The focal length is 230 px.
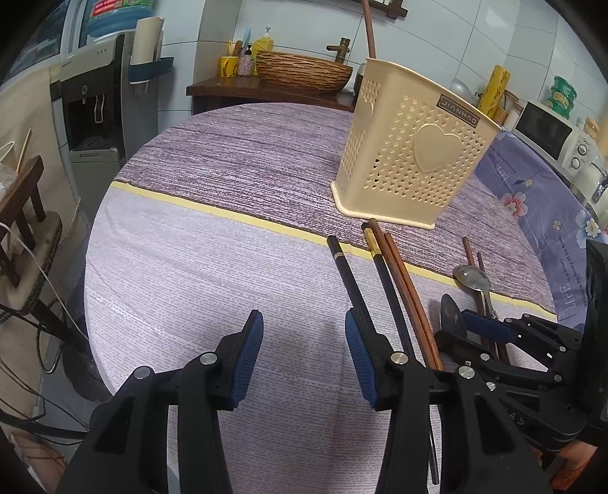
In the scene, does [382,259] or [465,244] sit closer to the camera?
[382,259]

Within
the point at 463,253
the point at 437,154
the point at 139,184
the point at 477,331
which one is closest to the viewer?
the point at 477,331

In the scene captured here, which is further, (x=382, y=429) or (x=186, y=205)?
(x=186, y=205)

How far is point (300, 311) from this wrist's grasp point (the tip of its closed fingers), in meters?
0.024

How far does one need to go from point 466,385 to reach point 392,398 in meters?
0.025

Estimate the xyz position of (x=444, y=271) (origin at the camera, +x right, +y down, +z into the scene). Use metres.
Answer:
(0.147, 0.017, 0.214)

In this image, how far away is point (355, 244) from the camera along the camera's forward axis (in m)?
0.208

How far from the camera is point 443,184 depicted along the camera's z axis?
20.8 centimetres

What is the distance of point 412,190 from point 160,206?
24.9 centimetres

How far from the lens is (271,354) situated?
0.426 ft

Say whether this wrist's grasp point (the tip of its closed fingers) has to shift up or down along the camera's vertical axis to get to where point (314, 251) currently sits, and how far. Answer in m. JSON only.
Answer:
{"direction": "up", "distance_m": 0.038}

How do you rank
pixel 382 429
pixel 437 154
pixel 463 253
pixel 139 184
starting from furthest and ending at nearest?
pixel 463 253 > pixel 139 184 > pixel 437 154 > pixel 382 429

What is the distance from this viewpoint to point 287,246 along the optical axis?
189 millimetres

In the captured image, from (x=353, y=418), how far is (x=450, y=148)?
0.231 metres

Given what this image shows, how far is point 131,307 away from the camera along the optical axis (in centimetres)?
12.3

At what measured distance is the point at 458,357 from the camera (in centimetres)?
13.0

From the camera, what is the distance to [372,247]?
204 mm

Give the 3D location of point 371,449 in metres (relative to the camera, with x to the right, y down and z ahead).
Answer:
(0.040, 0.116, 0.098)

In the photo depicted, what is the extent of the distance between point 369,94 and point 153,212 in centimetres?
22.0

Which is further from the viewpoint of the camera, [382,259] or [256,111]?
[256,111]

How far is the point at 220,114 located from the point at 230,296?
0.387 meters

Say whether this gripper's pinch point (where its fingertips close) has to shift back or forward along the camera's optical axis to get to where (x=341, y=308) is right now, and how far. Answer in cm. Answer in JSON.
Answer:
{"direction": "forward", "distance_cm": 3.1}

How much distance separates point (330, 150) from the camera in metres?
0.338

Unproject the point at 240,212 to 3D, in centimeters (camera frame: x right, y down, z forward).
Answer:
(-5.8, -3.9, 20.4)

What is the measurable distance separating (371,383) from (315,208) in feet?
0.619

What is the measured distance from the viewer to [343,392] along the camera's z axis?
122 mm

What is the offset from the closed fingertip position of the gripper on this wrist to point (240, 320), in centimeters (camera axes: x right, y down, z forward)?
(-4.0, 0.7, 0.9)
